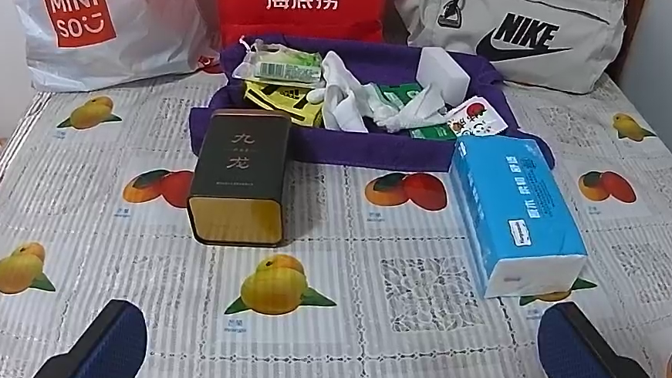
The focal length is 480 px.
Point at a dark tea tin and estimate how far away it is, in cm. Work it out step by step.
Pixel: (243, 183)
Edges: (193, 175), (284, 180)
Size in pixels = √((284 − 193)² + (180 − 175)²) = 91 px
Physical size ≈ 7.7 cm
Distance from the camera = focal length × physical size ÷ size in pixels = 480 × 7.7 ÷ 91 = 40.6 cm
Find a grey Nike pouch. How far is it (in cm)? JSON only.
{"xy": [513, 21], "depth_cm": 60.6}
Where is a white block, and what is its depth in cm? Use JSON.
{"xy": [440, 71], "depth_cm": 57.1}
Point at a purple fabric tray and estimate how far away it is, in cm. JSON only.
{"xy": [351, 152], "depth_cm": 48.9}
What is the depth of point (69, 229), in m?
0.404
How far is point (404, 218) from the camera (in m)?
0.452
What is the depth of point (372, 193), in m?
0.471
